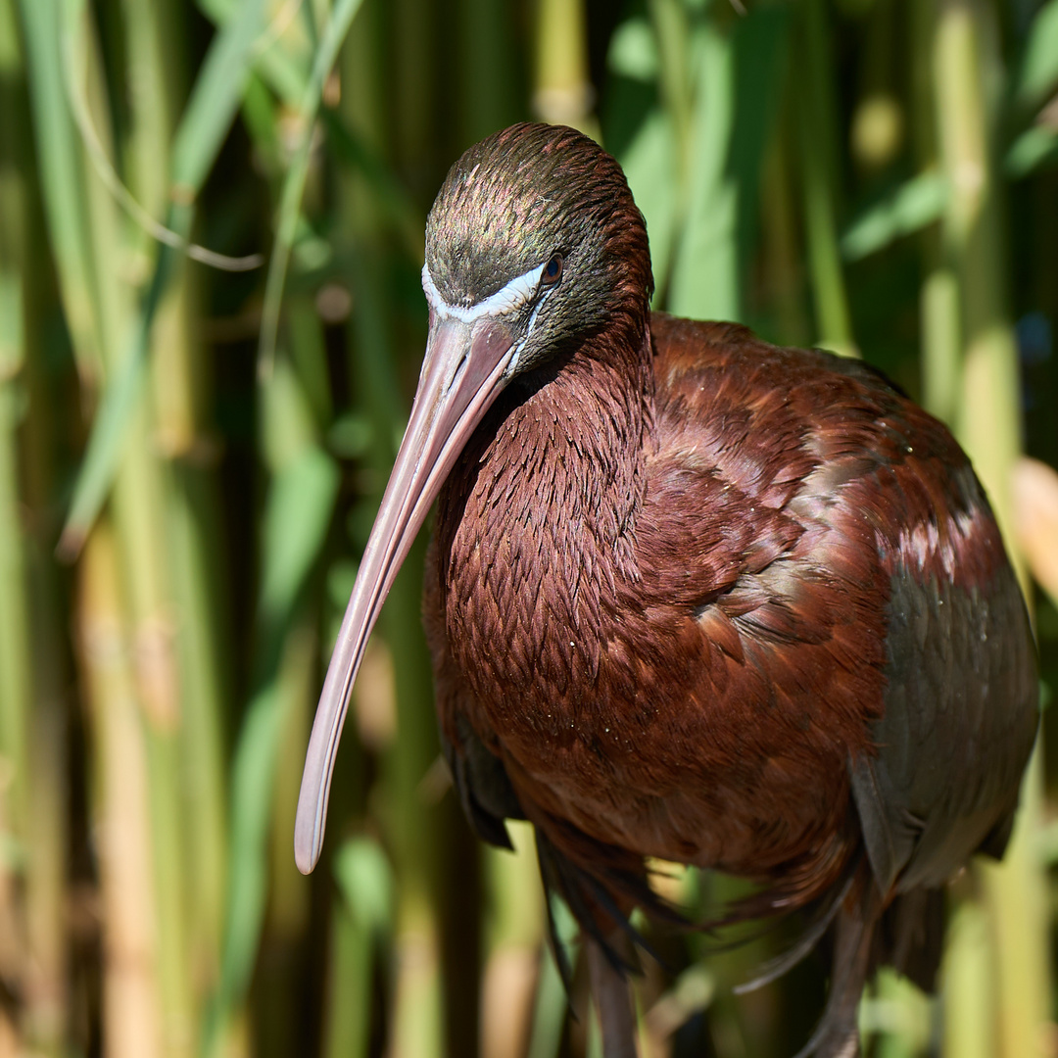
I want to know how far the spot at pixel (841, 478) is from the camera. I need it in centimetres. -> 42.8 cm
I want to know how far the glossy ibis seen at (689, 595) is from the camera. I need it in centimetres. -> 40.6 cm
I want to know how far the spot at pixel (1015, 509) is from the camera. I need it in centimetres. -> 50.5 cm
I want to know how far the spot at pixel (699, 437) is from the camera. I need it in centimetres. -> 42.6 cm
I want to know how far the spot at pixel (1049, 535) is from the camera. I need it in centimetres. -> 51.3 cm
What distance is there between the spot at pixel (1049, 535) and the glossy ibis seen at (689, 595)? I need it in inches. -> 5.7 in
